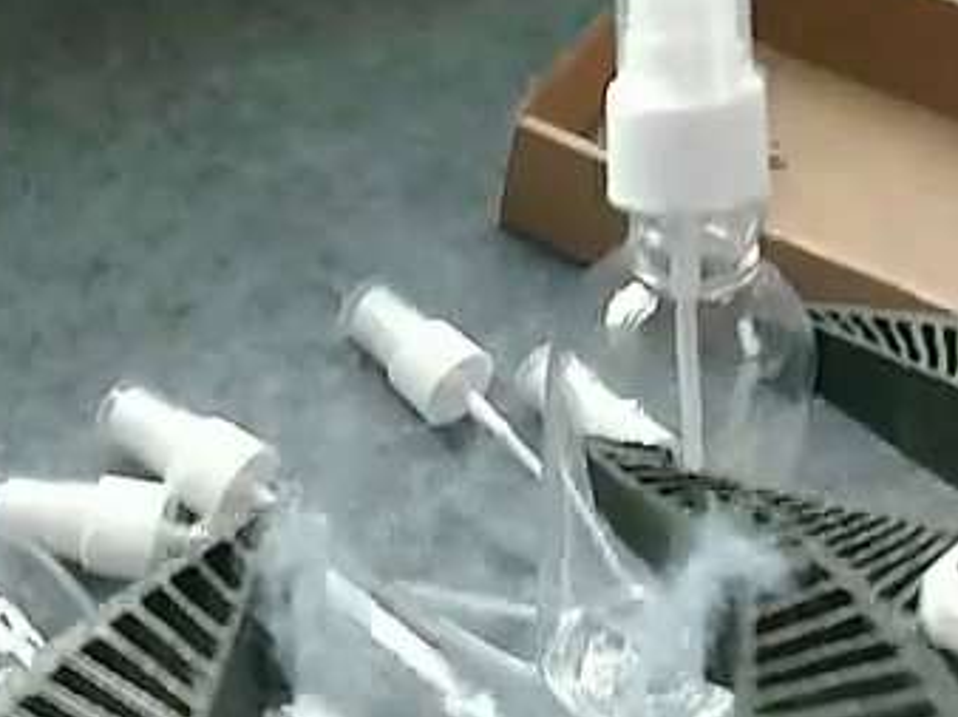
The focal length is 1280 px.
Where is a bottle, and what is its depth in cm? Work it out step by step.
Pixel: (690, 332)
Endpoints: (577, 304), (813, 339)
Apparent span = sqrt((813 - 577)^2 + (339 - 304)^2) = 239 px
Physical span ≈ 3.6 cm
Depth = focal length * physical span / apparent span = 1280 * 3.6 / 239 = 19.3 cm
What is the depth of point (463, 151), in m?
0.406
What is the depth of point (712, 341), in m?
0.192
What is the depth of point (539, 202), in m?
0.367
